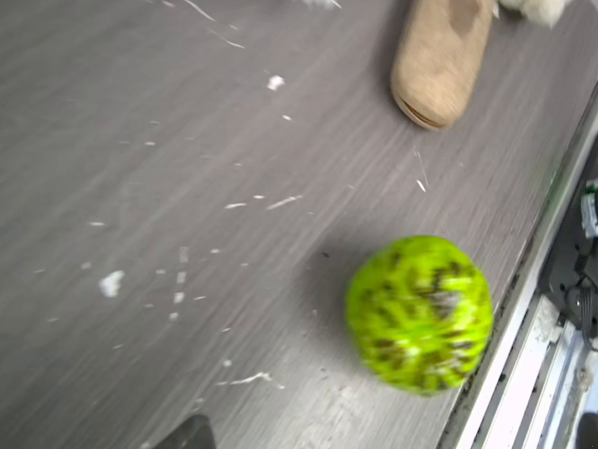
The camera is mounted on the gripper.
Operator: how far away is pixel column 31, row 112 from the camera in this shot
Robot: 20.8 centimetres
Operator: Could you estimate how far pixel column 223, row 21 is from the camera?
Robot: 24.5 centimetres
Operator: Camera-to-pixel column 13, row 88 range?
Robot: 20.8 centimetres
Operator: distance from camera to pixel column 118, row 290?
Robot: 19.6 centimetres
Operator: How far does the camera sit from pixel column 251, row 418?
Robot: 19.5 centimetres
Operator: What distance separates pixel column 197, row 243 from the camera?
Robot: 21.0 centimetres
